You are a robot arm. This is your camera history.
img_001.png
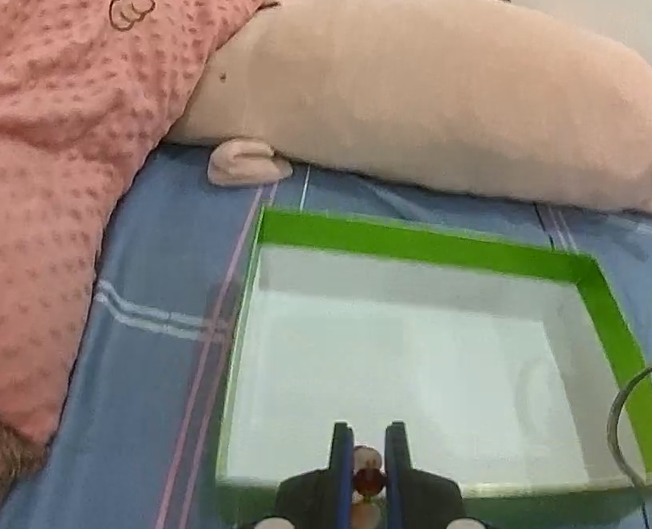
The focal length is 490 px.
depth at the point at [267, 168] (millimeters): 498
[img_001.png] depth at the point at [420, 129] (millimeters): 472
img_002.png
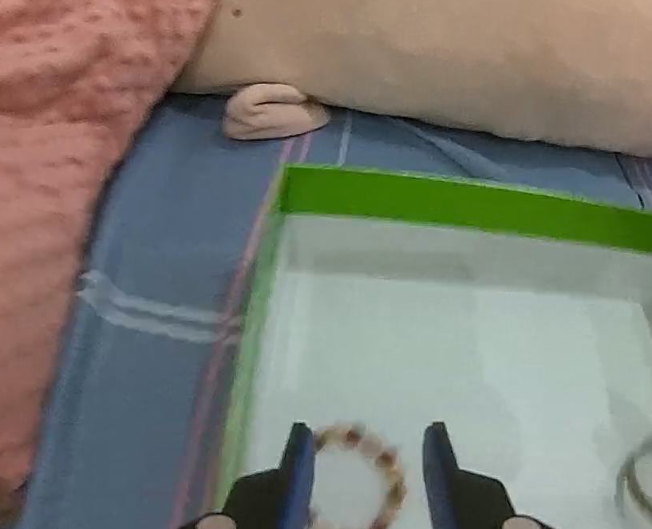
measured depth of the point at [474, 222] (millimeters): 272
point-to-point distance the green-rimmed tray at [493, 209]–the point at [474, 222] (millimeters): 14
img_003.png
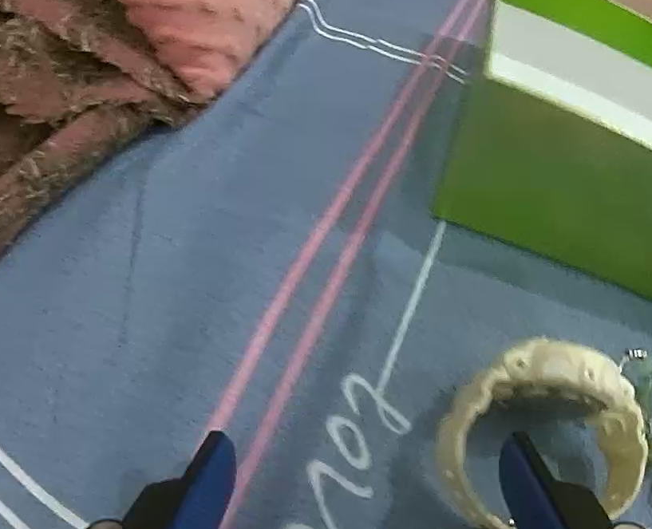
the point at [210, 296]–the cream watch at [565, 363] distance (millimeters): 119
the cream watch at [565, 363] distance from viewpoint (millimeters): 125
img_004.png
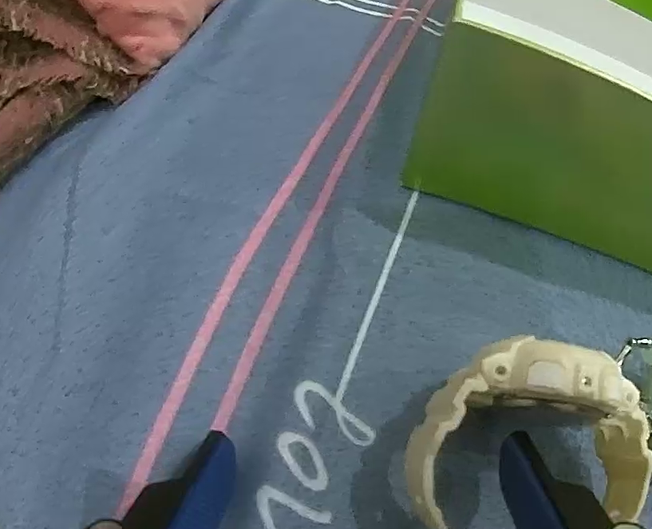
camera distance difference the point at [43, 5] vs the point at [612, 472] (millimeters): 54
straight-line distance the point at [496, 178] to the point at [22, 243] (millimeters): 170
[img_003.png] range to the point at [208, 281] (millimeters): 174
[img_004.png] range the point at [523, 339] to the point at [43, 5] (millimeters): 226
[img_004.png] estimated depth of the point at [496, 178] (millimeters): 163
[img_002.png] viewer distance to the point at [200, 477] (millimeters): 214
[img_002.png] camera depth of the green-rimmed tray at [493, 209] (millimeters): 265
